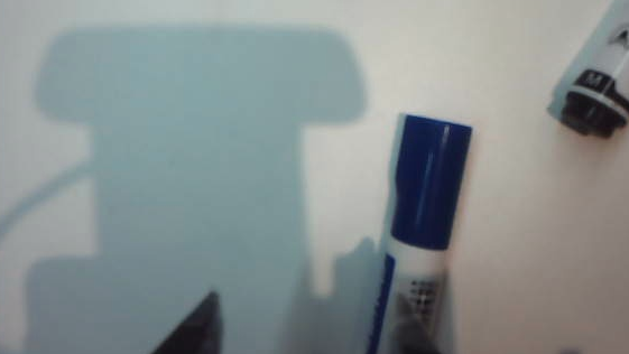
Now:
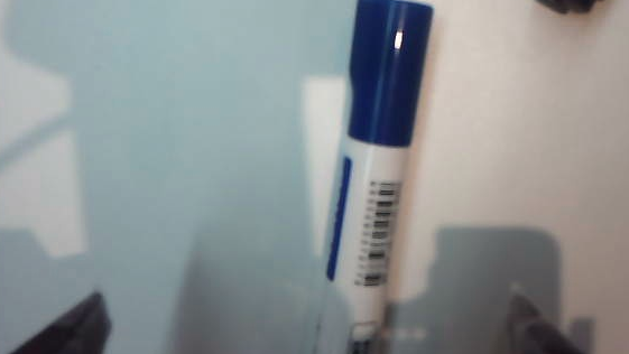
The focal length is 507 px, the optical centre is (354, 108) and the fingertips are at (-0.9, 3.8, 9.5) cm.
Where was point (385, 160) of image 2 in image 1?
[425, 262]
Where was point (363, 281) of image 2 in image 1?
out of view
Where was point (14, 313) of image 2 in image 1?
out of view
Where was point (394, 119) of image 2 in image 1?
[434, 224]
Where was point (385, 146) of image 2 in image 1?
[425, 248]
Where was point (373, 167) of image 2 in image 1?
[415, 267]
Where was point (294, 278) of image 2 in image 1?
out of view
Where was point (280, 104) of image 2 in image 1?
[329, 201]
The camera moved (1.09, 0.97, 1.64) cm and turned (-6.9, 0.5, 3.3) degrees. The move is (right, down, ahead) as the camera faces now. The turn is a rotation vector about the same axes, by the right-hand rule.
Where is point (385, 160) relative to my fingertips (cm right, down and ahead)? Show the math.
Same point in image 1: (425, 262)
Lens distortion: small
Corrected for the turn = (425, 262) rotated by (6.9, -0.5, -3.3) degrees = (425, 193)
Parallax in x = 425 - 385 = 40 px
Pixels from centre = 425 - 354 = 71 px
Depth = (focal length · move right - pixels from centre · move ahead) / parallax = (507 · 1.09 - 71 · 1.64) / 40 = (552.63 - 116.44) / 40 = 436.19 / 40 = 10.9 cm
Right of the camera = (x - centre x) · depth / focal length = (385 - 354) · 10.9 / 507 = 0.7 cm
Down from the camera = (y - centre y) · depth / focal length = (160 - 108) · 10.9 / 507 = 1.1 cm
Offset = (right, down, depth) - fingertips = (0.7, 1.1, 10.9) - (-0.9, 3.8, 9.5) = (1.6, -2.7, 1.4) cm
Between the fingers? no
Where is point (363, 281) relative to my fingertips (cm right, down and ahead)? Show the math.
Same point in image 1: out of view, so can't triangulate
Depth by eye ≈ 11.2 cm
Right of the camera = (x - centre x) · depth / focal length = (363 - 354) · 11.2 / 507 = 0.2 cm
Down from the camera = (y - centre y) · depth / focal length = (281 - 108) · 11.2 / 507 = 3.8 cm
Offset = (right, down, depth) - fingertips = (0.2, 3.8, 11.2) - (-0.9, 3.8, 9.5) = (1.1, 0.0, 1.7) cm
Between the fingers? no
